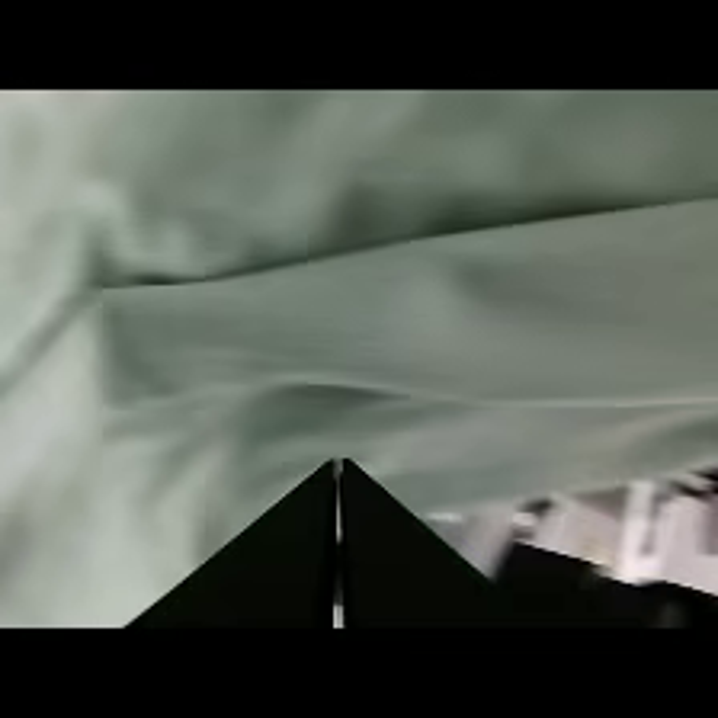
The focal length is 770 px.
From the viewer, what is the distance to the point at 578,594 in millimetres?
553

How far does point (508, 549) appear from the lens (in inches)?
23.11
